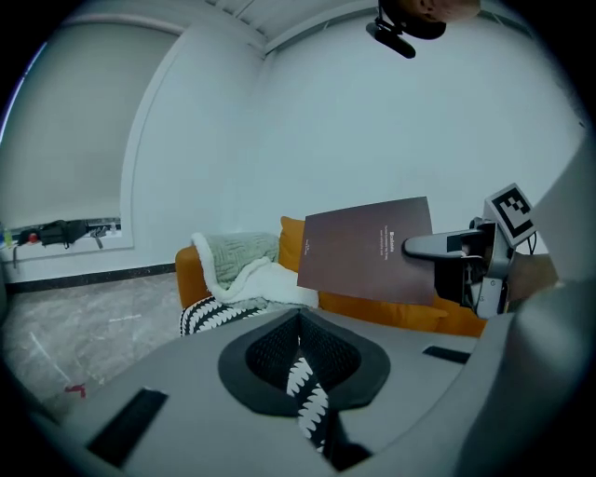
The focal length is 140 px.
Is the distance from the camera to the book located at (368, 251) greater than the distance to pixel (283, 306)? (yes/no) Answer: No
